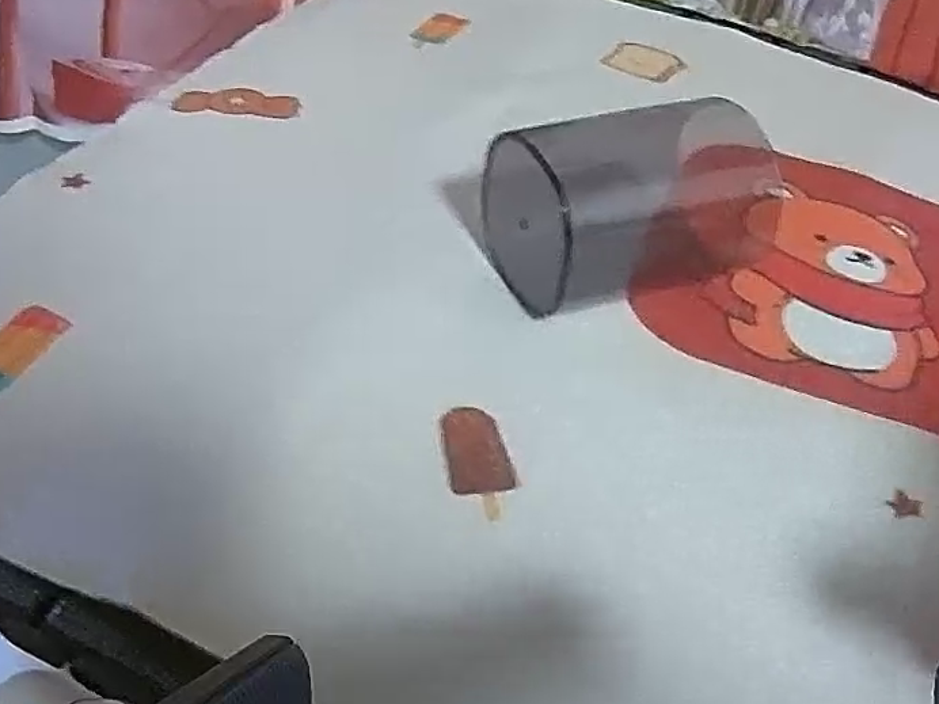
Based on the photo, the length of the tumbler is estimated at 11.5 centimeters.
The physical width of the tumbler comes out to 6.5 centimeters.
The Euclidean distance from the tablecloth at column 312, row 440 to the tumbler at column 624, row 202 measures 13.2 centimeters.
